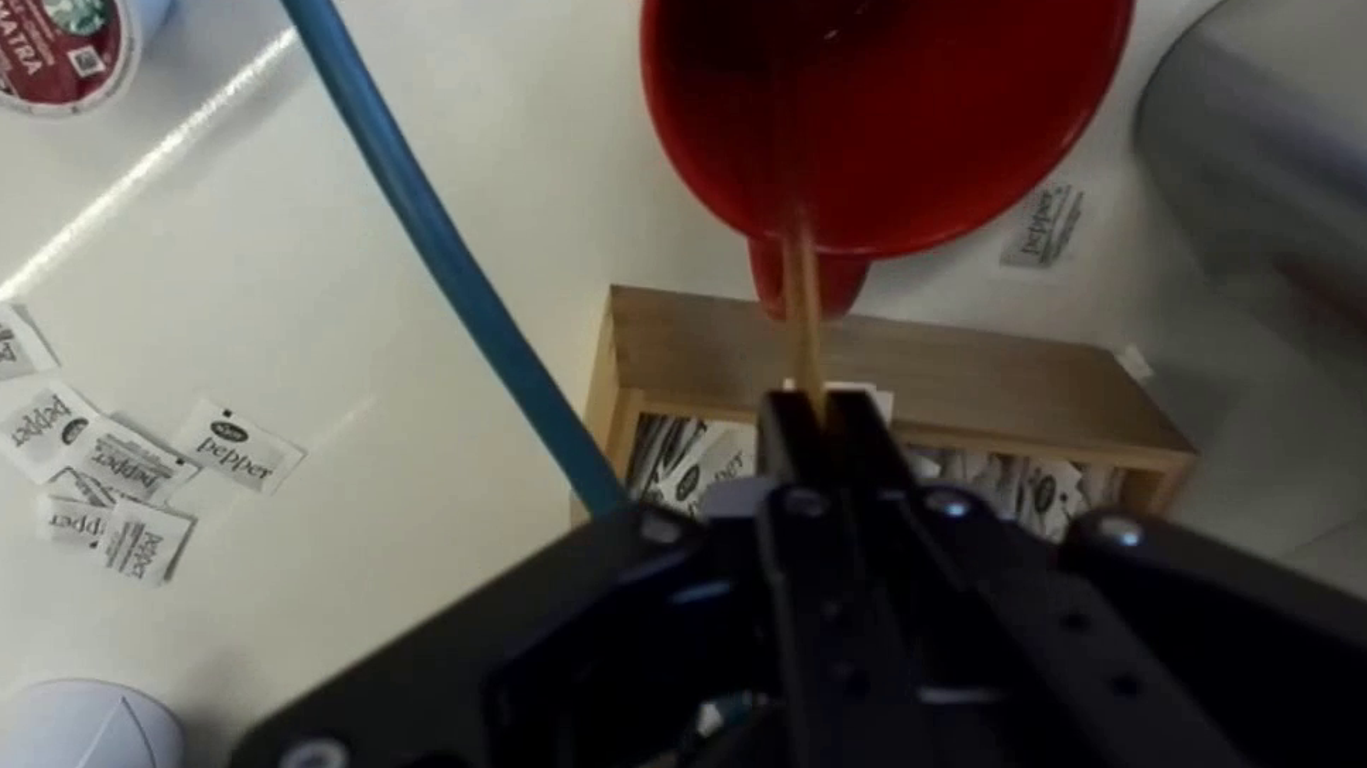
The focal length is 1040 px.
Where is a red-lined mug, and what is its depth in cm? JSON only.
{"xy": [891, 44], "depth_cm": 26.9}
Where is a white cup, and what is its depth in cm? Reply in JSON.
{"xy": [43, 750], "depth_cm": 37.8}
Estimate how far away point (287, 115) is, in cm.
29.8
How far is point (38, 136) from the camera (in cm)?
29.6
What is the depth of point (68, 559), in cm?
37.9
